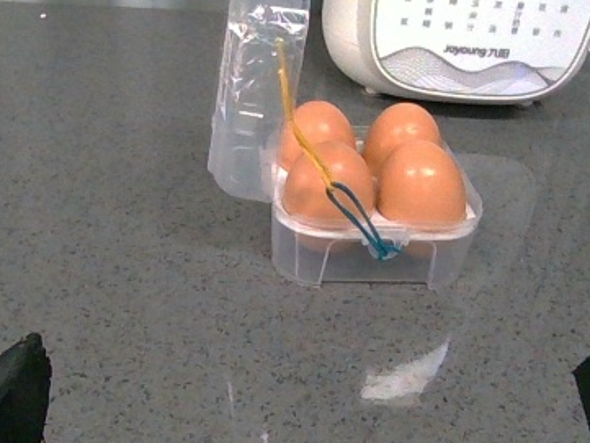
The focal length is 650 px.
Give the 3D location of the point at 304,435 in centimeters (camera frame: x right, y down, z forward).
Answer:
(0.3, 7.9, 24.2)

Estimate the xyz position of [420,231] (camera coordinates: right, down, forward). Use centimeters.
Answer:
(5.7, 0.5, 30.3)

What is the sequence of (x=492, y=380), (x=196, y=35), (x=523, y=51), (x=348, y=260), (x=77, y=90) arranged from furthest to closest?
(x=196, y=35), (x=77, y=90), (x=523, y=51), (x=348, y=260), (x=492, y=380)

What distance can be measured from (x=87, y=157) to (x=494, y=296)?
0.259 metres

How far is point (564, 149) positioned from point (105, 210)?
1.063 ft

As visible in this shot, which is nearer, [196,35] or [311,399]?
[311,399]

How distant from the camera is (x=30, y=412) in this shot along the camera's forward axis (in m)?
0.090

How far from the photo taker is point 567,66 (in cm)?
47.9

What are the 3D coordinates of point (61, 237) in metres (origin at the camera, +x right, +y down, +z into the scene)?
(-0.123, 0.009, 0.335)

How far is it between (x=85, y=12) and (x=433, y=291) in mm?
542

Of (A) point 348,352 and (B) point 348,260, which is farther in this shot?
(B) point 348,260

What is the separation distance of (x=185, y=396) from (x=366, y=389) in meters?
0.073

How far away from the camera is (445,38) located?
1.530 feet

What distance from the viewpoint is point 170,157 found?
0.421m

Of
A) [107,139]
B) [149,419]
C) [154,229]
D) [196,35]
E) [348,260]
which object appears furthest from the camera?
[196,35]

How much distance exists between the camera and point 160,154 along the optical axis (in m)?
0.422

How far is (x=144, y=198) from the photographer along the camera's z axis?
0.374m

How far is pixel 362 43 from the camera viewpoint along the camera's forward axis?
0.484 meters

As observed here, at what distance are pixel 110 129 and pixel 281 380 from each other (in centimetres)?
25.6

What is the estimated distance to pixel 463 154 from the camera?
1.499 ft

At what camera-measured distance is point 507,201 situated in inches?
16.01

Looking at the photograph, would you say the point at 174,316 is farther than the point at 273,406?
Yes

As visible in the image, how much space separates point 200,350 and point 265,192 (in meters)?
0.089
